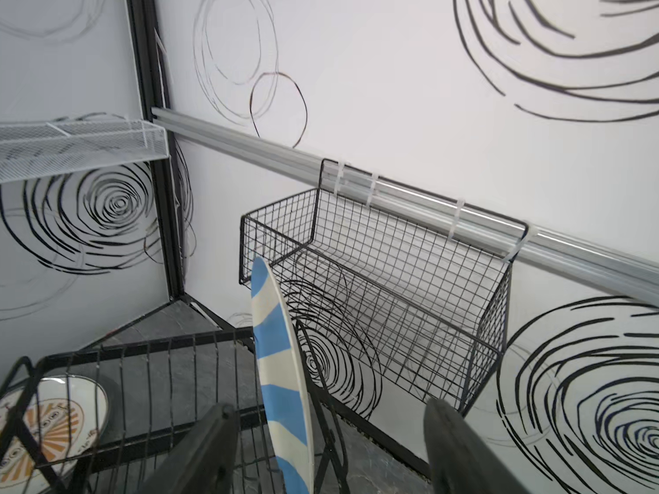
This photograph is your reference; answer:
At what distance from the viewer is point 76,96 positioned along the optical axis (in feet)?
1.648

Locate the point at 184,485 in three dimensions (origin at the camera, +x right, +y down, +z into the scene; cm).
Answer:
(-3.1, 4.7, 6.2)

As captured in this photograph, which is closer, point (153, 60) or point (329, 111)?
point (329, 111)

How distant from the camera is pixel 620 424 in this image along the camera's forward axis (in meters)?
0.355

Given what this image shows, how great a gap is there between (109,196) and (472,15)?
2.210 feet

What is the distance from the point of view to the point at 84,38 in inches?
19.12

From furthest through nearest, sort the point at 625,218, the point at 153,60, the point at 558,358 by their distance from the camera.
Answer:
the point at 153,60
the point at 558,358
the point at 625,218

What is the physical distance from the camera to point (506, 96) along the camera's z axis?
0.308 meters

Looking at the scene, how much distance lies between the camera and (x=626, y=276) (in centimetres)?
28.0

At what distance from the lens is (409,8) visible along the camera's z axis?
1.078 ft

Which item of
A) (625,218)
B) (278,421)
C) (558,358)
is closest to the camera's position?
(278,421)

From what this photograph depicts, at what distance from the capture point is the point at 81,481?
1.259 feet

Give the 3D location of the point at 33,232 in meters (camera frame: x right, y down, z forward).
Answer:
(-0.519, -0.024, 0.513)

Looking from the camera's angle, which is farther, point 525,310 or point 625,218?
point 525,310

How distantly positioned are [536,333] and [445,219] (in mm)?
185

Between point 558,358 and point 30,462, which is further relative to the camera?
point 30,462

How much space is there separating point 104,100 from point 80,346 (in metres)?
0.487

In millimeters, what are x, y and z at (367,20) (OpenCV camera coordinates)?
(45, -257, 357)

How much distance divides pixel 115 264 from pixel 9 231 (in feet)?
0.603

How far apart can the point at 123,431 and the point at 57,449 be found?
10.8 centimetres

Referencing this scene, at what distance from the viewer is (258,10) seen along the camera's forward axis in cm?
43.2

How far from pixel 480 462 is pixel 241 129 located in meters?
0.563

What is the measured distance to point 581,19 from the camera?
261mm
